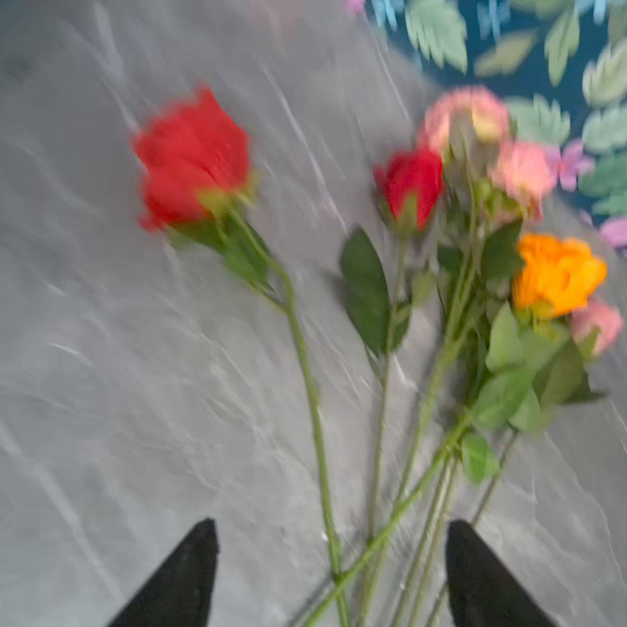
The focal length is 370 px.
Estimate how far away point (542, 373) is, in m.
0.296
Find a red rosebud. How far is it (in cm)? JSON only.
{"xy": [193, 152], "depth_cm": 21.4}
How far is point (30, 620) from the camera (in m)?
0.188
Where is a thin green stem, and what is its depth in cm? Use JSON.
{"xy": [430, 622], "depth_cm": 27.1}
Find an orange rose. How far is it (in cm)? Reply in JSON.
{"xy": [562, 272], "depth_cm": 27.8}
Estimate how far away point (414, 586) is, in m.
0.272
